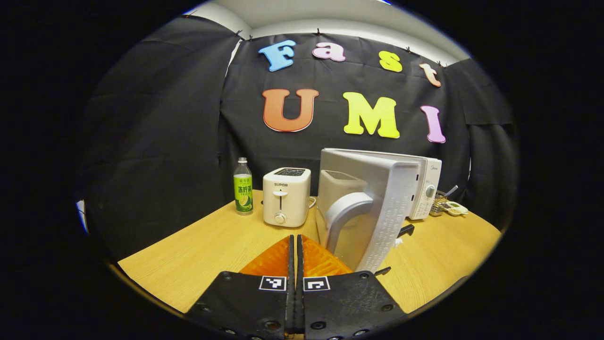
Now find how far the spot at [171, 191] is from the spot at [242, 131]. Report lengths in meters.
It comes to 0.529 m.
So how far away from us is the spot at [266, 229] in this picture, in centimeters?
Estimated at 38.4 cm.
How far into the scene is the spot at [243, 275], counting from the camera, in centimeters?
That's 6.6 cm.
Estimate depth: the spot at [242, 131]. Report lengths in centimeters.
The depth is 75.7 cm.
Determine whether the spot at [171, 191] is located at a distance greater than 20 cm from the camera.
yes
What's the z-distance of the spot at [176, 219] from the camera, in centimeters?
About 55.7 cm from the camera.
